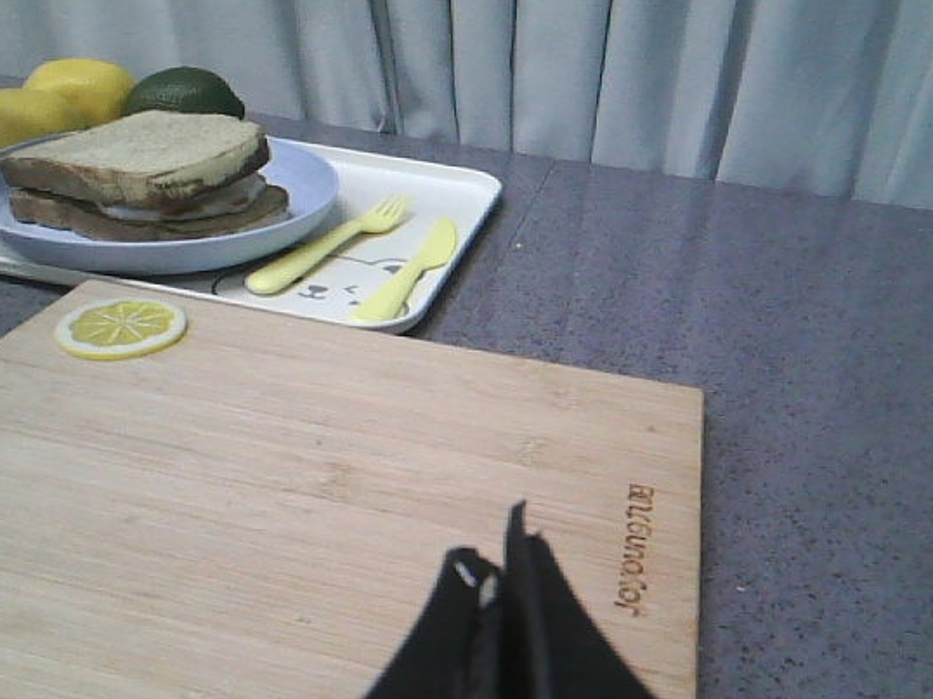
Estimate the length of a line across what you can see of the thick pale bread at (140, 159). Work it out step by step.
Physical size ≈ 15.3 cm
Edges: (0, 159), (267, 159)
Apparent size = 267 - 0 = 267 px
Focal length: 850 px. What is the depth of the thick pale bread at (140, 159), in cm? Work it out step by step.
Depth = focal length · physical size / apparent size = 850 · 15.3 / 267 = 48.7 cm
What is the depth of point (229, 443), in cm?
35.2
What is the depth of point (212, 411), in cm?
36.9
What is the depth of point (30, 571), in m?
0.287
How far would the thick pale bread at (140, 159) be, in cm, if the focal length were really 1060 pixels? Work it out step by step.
Depth = focal length · physical size / apparent size = 1060 · 15.3 / 267 = 60.7 cm
